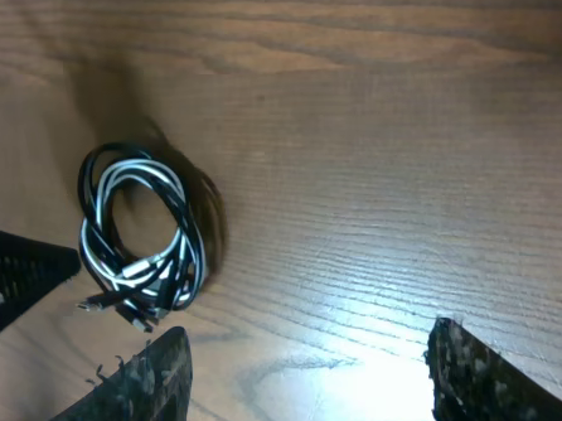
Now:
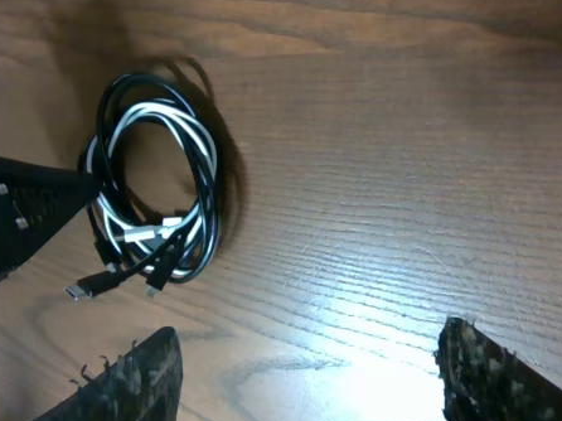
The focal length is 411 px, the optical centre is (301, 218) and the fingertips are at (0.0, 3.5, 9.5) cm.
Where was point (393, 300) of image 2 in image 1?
[403, 299]
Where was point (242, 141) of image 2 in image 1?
[258, 151]
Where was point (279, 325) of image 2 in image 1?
[293, 326]
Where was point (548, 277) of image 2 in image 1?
[550, 275]
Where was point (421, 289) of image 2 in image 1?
[429, 288]
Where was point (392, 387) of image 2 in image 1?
[403, 384]
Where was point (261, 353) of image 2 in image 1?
[276, 353]
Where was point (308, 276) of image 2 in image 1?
[321, 278]
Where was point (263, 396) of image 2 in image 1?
[279, 395]
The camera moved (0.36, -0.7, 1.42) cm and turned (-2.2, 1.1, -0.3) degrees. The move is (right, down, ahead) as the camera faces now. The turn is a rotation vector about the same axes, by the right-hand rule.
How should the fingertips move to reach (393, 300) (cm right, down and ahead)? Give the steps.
Match in image 1: (403, 299)
Lens distortion: small
With the camera's turn undone = (403, 299) rotated by (2.2, -1.1, 0.3) degrees = (394, 283)
Disparity in y = 283 - 300 = -17 px
Pixels from centre = 283 - 218 = 65 px
Depth = (focal length * move down - pixels from centre * move ahead) / disparity = (411 * (-0.7) - 65 * 1.42) / (-17) = (-287.7 - 92.3) / (-17) = -380 / (-17) = 22.4 cm
Right of the camera = (x - centre x) * depth / focal length = (393 - 301) * 22.4 / 411 = 5.0 cm
Down from the camera = (y - centre y) * depth / focal length = (300 - 218) * 22.4 / 411 = 4.5 cm
Offset = (right, down, depth) - fingertips = (5.0, 4.5, 22.4) - (0.0, 3.5, 9.5) = (5.0, 1.0, 12.9) cm
Between the fingers? no
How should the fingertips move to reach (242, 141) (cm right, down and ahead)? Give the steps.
Match in image 1: (258, 151)
Lens distortion: small
With the camera's turn undone = (258, 151) rotated by (2.2, -1.1, 0.3) degrees = (250, 134)
Disparity in x = 250 - 242 = 8 px, too small to triangulate
Estimated depth ~ 25.3 cm
Right of the camera = (x - centre x) * depth / focal length = (242 - 301) * 25.3 / 411 = -3.6 cm
Down from the camera = (y - centre y) * depth / focal length = (141 - 218) * 25.3 / 411 = -4.7 cm
Offset = (right, down, depth) - fingertips = (-3.6, -4.7, 25.3) - (0.0, 3.5, 9.5) = (-3.6, -8.2, 15.8) cm
Between the fingers? no
